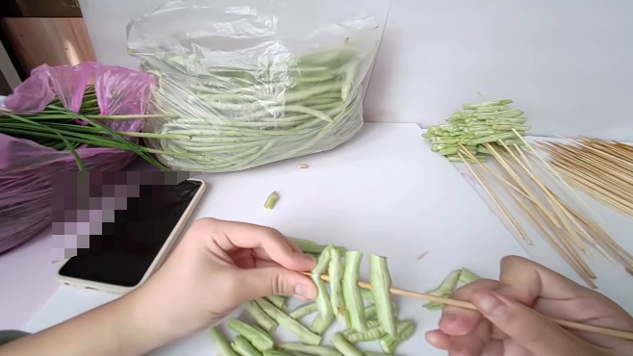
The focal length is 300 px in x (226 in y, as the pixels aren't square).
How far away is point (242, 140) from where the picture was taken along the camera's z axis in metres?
0.349

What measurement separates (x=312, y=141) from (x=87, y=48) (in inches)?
19.67

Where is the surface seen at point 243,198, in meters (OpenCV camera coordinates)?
(-0.087, 0.032, 0.364)

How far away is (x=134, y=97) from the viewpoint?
30.1cm

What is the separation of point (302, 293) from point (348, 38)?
346mm

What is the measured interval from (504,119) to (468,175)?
10.4 centimetres

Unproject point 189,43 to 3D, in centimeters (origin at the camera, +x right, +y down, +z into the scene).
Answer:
(-15.9, -22.3, 31.9)

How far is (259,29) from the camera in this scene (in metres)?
0.284

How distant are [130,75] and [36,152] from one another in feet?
0.508

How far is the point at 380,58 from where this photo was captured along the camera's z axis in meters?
0.472

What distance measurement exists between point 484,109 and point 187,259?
0.425 meters

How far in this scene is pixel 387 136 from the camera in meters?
0.540

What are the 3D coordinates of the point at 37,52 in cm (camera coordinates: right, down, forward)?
(-55.2, -31.8, 44.1)

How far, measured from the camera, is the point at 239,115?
1.088 feet

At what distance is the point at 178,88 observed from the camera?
311 mm

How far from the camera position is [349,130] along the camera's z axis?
0.460 m

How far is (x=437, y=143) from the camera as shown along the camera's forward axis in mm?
478
